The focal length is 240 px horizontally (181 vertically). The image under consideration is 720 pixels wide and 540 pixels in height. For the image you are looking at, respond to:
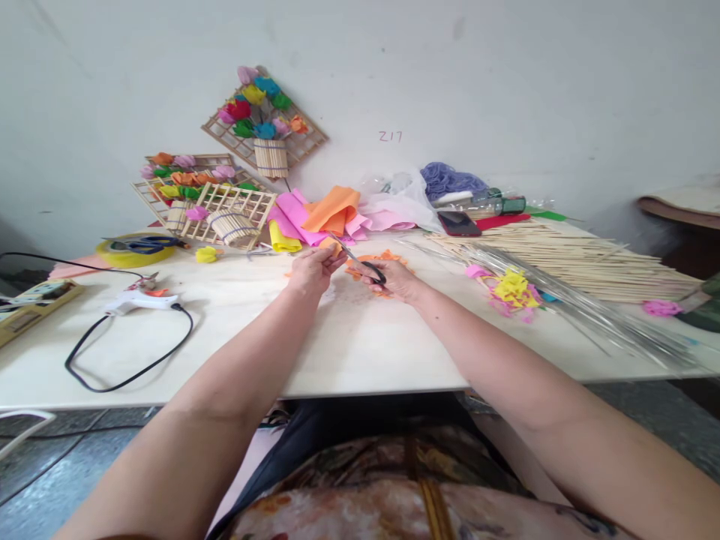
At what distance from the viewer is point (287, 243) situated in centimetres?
50.9

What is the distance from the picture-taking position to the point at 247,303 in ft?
1.251

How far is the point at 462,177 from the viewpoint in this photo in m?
0.663

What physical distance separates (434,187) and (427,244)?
0.270 m

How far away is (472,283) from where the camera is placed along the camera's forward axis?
42.8 cm

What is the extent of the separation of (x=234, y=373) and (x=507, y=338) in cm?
27.6

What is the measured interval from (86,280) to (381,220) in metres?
0.643

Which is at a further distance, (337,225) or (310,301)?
(337,225)

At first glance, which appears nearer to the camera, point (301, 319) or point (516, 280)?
point (301, 319)

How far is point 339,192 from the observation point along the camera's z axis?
634mm

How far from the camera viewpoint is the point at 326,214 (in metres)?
0.550

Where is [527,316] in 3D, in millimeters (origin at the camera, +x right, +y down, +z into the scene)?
(247, 91, 358)

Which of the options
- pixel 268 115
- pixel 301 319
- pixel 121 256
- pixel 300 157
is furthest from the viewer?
pixel 300 157

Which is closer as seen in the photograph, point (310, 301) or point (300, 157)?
point (310, 301)

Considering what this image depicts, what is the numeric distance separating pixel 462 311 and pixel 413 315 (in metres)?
0.084

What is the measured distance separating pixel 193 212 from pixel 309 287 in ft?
1.336

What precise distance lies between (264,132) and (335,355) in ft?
2.152

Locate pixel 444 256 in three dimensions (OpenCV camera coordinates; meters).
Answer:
(0.181, -0.039, 0.511)

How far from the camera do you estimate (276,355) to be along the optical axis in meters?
0.255

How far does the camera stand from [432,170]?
64.8 centimetres

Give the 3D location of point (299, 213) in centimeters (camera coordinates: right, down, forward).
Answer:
(-16.0, -19.8, 60.9)

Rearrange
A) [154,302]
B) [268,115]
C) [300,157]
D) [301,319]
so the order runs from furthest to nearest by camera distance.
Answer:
1. [300,157]
2. [268,115]
3. [154,302]
4. [301,319]

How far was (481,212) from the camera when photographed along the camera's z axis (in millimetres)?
672
